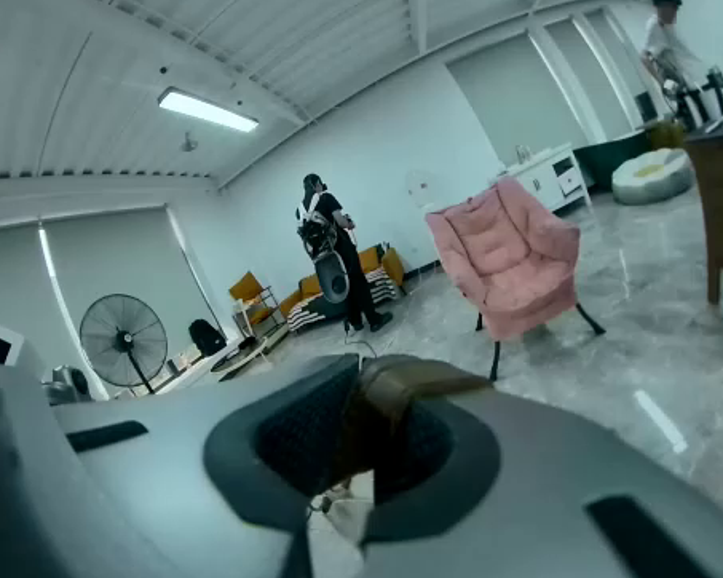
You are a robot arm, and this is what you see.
Assess if the surface at x=391, y=209 is at a larger distance from the camera than the pink armchair at x=508, y=259. Reply YES or NO.
Answer:
YES.
When you look at this photo, can you tell me which of the two, the surface at x=441, y=310 or the surface at x=323, y=347, is positioned farther away from the camera that took it?
Answer:
surface at x=323, y=347
In this picture, how far from the camera is the surface at x=345, y=235, in m? Just the number.
Answer:
2.2
